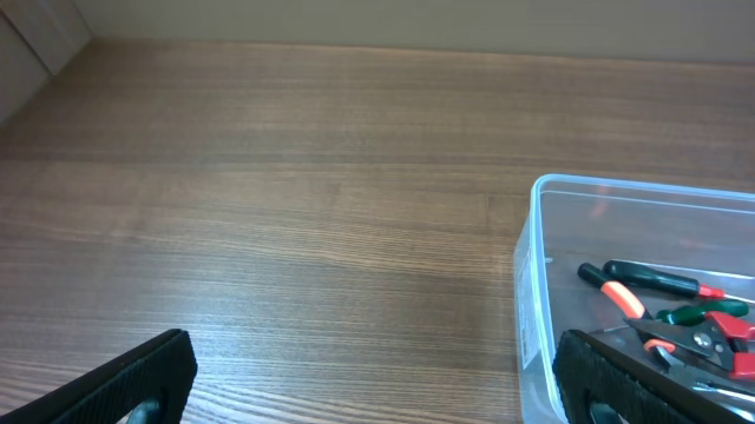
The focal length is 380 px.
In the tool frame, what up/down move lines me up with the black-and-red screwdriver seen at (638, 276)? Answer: 126 millimetres down
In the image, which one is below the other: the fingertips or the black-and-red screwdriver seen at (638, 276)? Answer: the fingertips
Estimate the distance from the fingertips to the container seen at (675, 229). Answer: 360 millimetres
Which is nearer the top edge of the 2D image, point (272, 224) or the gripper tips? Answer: point (272, 224)
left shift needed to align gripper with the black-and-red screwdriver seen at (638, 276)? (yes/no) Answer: no
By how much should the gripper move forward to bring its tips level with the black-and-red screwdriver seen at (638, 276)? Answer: 208 millimetres
